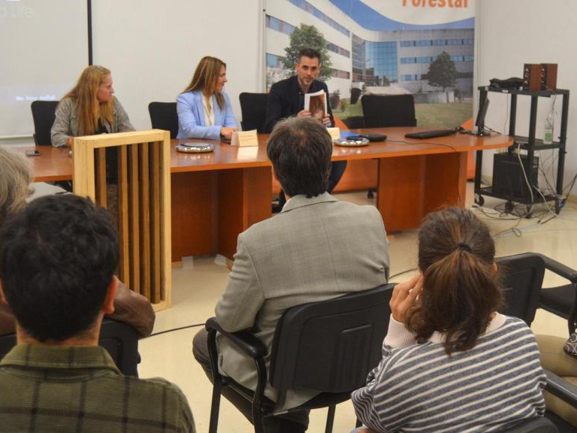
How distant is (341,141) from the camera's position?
4.77 metres

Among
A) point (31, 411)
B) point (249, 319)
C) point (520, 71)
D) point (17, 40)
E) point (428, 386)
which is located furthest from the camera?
point (520, 71)

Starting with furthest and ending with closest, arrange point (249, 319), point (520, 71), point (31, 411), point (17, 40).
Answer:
point (520, 71)
point (17, 40)
point (249, 319)
point (31, 411)

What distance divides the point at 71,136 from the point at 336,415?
2540 millimetres

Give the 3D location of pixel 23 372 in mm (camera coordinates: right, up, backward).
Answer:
(-368, -217, -1049)

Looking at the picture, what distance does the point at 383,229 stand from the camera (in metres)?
2.23

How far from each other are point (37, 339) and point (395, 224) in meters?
4.43

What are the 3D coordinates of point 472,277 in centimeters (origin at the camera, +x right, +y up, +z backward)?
(36, -12, -148)

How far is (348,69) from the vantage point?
6818 mm

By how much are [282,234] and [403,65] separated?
5376 mm

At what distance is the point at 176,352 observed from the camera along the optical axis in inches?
133

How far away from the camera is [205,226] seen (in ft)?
15.6

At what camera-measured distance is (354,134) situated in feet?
16.7

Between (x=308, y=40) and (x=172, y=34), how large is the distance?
1.21 metres

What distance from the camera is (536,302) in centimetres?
252

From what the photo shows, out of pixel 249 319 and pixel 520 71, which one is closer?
pixel 249 319

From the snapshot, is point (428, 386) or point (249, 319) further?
point (249, 319)

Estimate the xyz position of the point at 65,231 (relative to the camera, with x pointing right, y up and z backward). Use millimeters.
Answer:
(-320, -21, -1084)

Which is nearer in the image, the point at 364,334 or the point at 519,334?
the point at 519,334

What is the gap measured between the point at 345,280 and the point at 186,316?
1896mm

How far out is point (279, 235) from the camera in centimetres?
202

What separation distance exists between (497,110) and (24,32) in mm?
4318

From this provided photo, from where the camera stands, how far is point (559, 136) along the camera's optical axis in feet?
20.7
